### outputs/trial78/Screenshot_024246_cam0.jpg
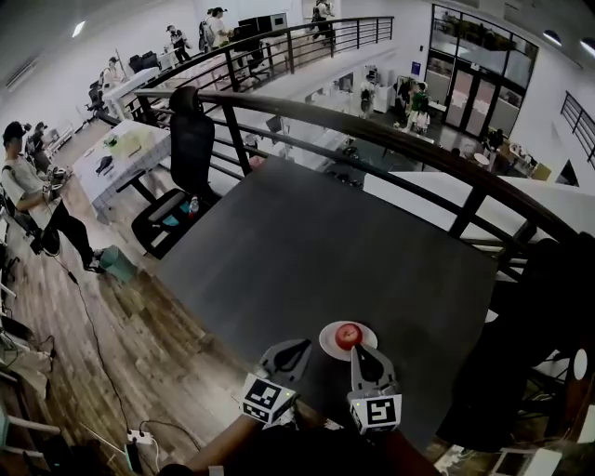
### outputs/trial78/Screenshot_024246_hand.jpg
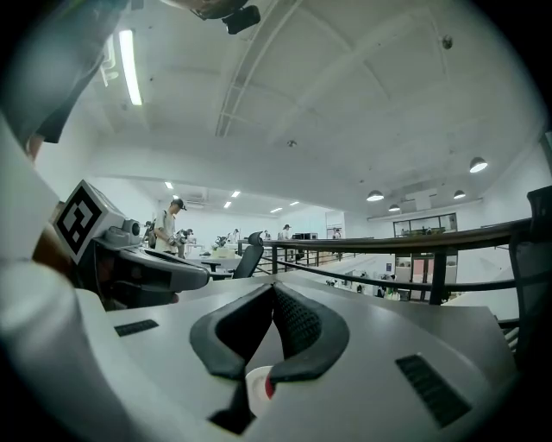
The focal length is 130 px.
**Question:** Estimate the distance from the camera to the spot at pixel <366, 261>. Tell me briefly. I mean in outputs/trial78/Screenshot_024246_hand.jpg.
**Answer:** Maybe 5.67 m.

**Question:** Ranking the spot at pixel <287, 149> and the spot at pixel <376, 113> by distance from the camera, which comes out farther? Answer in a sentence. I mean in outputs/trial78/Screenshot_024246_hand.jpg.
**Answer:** I think the spot at pixel <287, 149>.

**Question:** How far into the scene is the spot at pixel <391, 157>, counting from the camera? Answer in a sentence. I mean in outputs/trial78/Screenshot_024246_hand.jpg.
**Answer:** It's about 2.91 m away.

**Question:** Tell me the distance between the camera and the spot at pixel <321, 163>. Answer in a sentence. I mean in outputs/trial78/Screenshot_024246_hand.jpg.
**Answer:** The camera is 3.91 m from the spot at pixel <321, 163>.

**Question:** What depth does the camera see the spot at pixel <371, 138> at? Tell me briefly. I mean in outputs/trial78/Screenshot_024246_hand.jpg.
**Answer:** About 2.57 m.

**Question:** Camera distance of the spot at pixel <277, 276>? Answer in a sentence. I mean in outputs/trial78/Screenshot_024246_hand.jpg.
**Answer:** It's about 0.94 m away.

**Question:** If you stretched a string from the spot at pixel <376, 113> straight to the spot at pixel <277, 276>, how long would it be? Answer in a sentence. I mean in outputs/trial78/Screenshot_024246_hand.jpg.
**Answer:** They're about 3.54 m apart.

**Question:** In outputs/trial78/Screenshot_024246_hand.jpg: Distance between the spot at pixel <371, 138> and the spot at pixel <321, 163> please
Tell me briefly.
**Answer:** Roughly 1.67 m.

